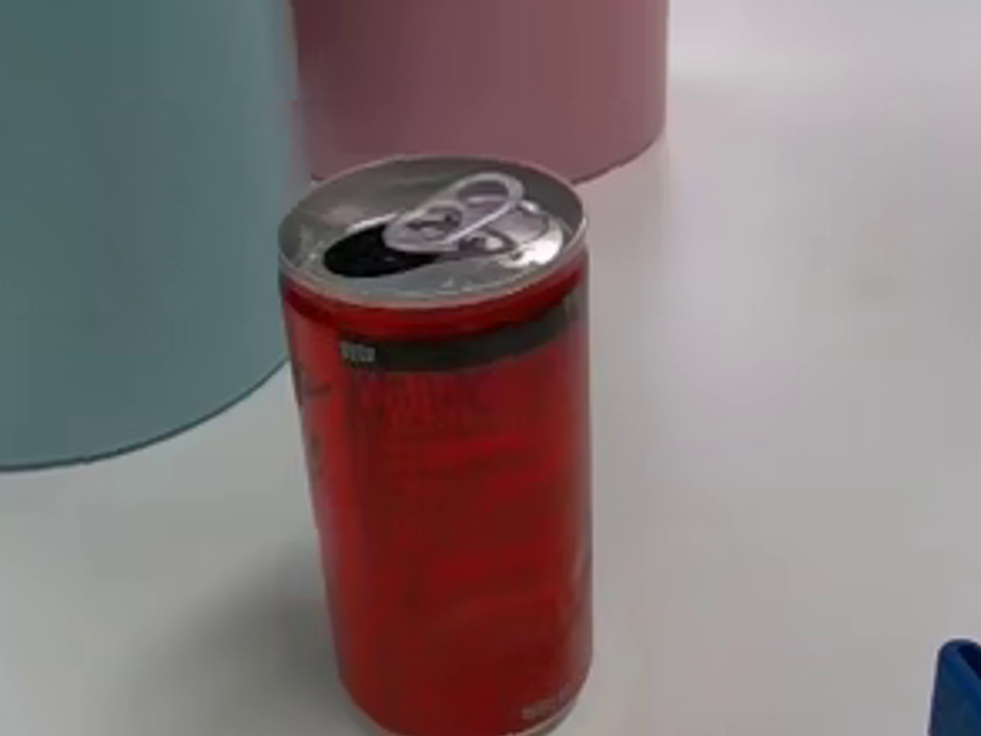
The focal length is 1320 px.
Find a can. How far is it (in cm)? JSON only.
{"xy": [440, 356], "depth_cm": 20.2}
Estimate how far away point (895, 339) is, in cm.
36.4
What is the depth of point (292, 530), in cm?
31.5
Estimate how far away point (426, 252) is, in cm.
21.2
